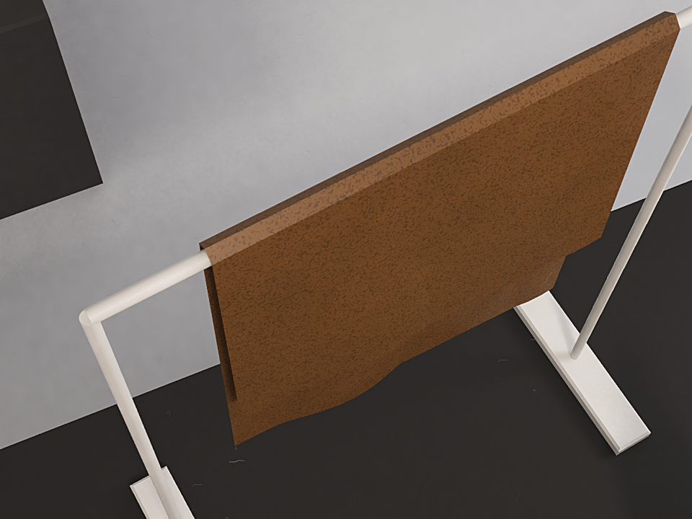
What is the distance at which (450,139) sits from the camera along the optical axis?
1.640ft

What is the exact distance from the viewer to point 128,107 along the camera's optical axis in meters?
1.776

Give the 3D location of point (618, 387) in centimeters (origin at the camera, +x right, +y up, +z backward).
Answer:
(20.9, -9.8, -94.2)

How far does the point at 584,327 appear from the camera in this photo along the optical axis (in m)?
0.898

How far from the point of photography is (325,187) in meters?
0.486

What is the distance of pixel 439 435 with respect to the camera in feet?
3.063

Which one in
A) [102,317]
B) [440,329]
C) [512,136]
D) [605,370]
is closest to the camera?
[102,317]

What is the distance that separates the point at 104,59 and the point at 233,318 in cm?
136.1

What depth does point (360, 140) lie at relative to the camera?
175.8 cm

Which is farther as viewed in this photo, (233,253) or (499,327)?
(499,327)

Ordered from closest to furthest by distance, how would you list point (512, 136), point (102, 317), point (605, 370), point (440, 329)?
1. point (102, 317)
2. point (512, 136)
3. point (440, 329)
4. point (605, 370)

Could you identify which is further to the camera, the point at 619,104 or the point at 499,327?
the point at 499,327

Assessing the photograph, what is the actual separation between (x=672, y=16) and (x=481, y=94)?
1280 mm

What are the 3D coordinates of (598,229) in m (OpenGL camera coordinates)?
(0.140, 0.017, -0.679)

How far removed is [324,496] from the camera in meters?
0.911

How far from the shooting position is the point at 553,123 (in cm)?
53.7

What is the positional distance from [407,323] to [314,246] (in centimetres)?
14.5

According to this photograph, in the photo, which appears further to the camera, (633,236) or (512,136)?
(633,236)

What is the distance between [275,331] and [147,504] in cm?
37.9

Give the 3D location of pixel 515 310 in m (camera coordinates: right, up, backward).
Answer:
(0.135, -0.041, -0.978)

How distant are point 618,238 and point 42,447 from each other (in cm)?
48.8

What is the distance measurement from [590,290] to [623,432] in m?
0.124

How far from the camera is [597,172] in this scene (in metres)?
0.610
